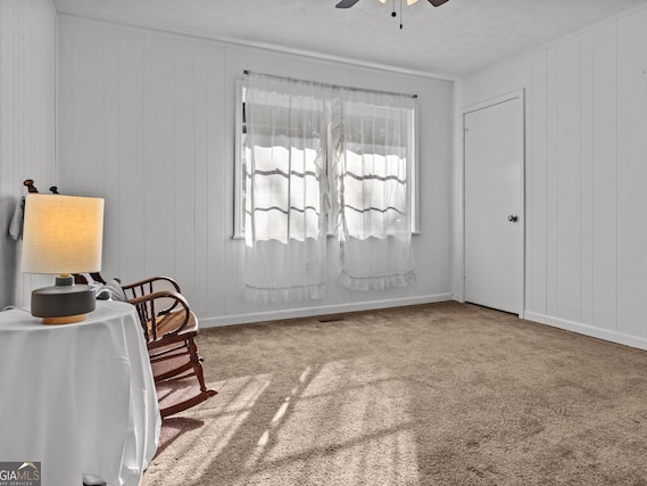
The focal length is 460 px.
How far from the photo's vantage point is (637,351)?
136 inches

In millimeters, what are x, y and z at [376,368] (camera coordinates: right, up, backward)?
(363, -850, -3101)

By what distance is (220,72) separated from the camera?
428cm

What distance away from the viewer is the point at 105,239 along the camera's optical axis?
391 centimetres

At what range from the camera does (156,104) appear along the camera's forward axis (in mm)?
4056

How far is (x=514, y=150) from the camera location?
4.63 m

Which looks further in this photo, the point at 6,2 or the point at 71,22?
the point at 71,22

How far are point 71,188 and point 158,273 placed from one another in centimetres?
99

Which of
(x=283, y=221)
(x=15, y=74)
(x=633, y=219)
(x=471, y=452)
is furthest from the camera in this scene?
(x=283, y=221)

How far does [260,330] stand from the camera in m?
4.15

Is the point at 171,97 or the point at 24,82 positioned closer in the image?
the point at 24,82

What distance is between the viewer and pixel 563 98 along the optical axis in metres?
4.12

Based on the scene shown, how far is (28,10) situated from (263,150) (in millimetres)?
2040

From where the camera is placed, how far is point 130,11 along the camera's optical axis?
3696mm

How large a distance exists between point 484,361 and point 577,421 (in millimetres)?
986

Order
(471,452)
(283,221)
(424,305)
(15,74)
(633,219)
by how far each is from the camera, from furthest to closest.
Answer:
1. (424,305)
2. (283,221)
3. (633,219)
4. (15,74)
5. (471,452)

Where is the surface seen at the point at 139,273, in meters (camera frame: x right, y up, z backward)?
(-1.60, -0.27, -4.02)

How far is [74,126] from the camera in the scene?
3799mm

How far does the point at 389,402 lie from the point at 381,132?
10.4 ft

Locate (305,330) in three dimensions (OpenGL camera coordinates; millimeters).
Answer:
(-164, -793, -4148)

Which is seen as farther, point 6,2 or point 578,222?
point 578,222

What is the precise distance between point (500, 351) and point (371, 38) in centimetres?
295

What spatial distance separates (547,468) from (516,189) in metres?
3.35
